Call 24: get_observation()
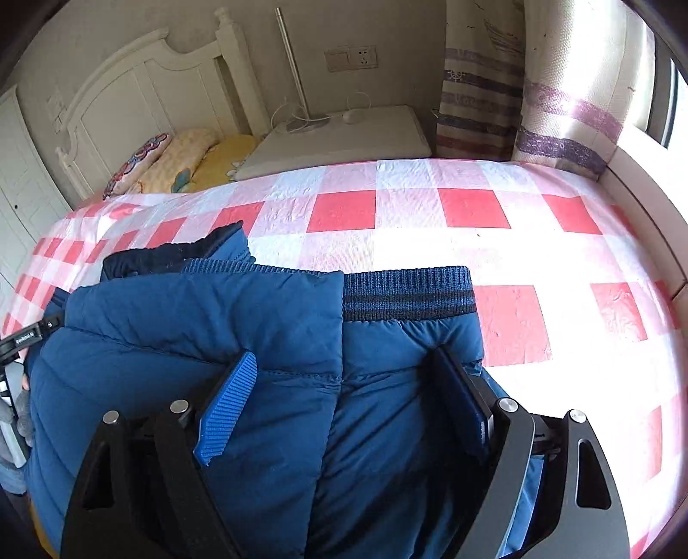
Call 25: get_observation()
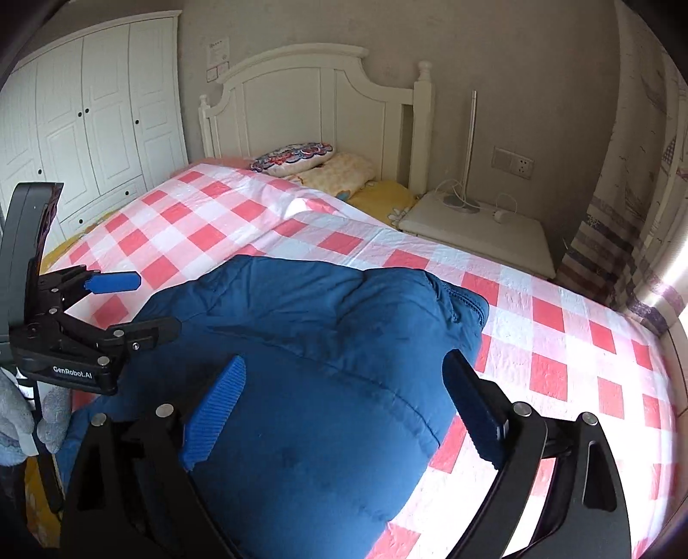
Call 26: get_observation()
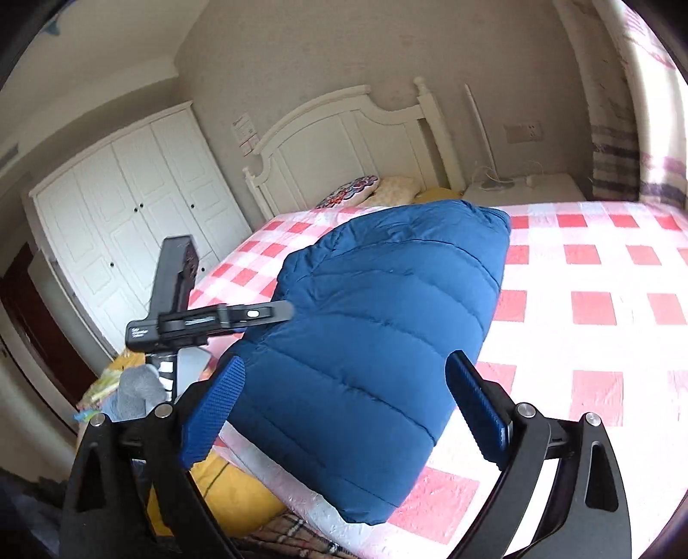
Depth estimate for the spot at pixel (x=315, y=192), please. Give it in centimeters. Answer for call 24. 24.6cm.
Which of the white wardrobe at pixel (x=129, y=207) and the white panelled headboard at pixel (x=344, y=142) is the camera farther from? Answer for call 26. The white wardrobe.
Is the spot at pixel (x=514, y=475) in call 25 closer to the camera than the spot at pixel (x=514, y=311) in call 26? Yes.
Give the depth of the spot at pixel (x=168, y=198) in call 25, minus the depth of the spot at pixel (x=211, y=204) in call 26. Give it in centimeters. -163.4cm.
